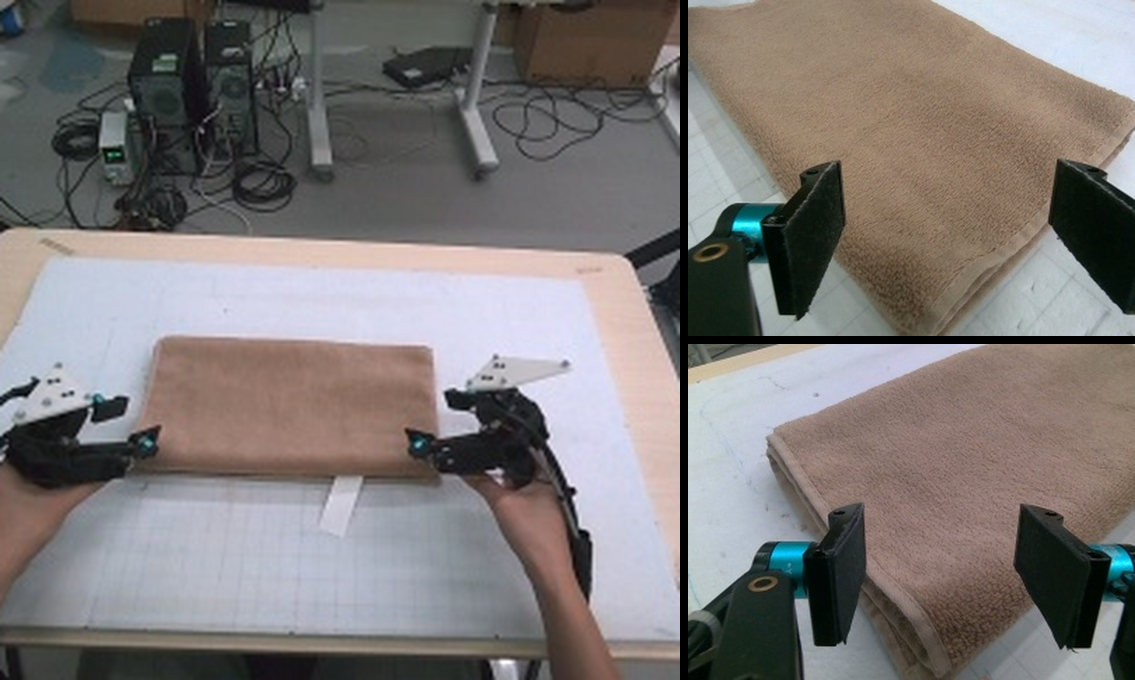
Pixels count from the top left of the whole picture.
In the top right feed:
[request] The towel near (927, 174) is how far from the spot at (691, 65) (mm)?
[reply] ~284 millimeters
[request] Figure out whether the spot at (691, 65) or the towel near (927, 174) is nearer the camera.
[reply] The towel near (927, 174) sits closer.
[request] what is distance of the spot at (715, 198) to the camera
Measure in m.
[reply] Depth: 0.201 meters.
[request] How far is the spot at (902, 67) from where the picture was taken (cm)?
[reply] 21.5 centimeters.
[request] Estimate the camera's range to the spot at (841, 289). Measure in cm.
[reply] Approximately 15.8 centimeters.
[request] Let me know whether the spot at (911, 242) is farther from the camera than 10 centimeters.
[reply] Yes.
